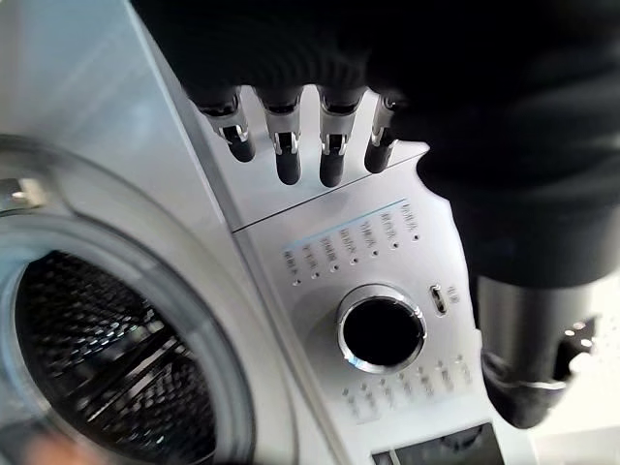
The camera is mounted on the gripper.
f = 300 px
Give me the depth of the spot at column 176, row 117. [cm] 21.5 cm
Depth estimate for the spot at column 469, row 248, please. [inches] 2.8 in
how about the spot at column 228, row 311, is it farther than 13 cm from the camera Yes
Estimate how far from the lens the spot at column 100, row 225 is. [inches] 9.5 in
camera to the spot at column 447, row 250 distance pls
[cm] 21.5 cm
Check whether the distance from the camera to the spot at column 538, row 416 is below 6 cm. No
